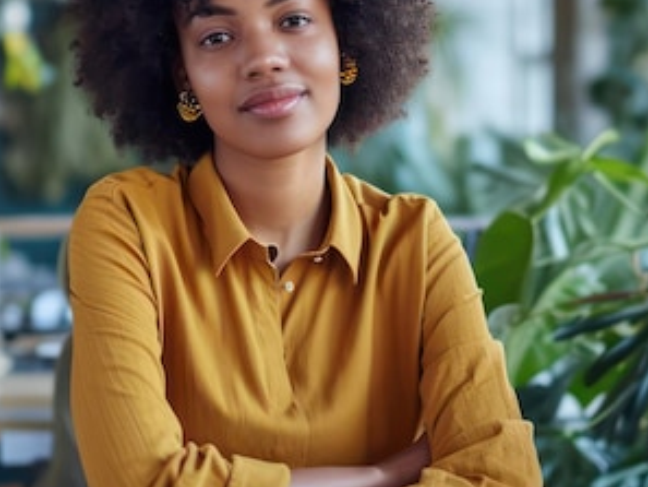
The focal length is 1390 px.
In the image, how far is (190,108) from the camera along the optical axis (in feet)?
5.74

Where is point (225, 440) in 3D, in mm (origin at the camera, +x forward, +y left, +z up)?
(1603, 113, -224)

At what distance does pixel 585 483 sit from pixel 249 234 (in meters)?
1.01

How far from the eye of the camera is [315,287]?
168 centimetres

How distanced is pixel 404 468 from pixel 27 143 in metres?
7.85

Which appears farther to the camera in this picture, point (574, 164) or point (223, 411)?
point (574, 164)

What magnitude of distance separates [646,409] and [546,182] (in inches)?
28.0

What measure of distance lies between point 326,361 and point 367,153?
4.37m

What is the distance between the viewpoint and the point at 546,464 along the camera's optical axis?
7.91 feet

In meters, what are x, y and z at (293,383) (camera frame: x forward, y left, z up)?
(1.63, 0.04, -0.16)

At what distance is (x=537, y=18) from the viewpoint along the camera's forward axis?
287 inches

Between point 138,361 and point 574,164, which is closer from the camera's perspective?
point 138,361

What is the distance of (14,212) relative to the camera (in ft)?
30.6

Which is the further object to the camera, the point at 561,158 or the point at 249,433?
the point at 561,158

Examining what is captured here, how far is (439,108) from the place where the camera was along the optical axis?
7277mm

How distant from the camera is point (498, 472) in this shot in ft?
4.90

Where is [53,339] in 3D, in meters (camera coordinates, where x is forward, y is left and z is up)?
(3.42, 0.67, -0.24)

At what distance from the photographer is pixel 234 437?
1.60 m

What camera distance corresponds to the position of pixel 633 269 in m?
2.50

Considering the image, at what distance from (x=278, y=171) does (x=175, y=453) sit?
39 cm

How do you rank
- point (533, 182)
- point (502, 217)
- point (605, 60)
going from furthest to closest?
point (605, 60)
point (533, 182)
point (502, 217)

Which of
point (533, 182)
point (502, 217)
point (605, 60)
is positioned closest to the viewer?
point (502, 217)

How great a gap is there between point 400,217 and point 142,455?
47 cm
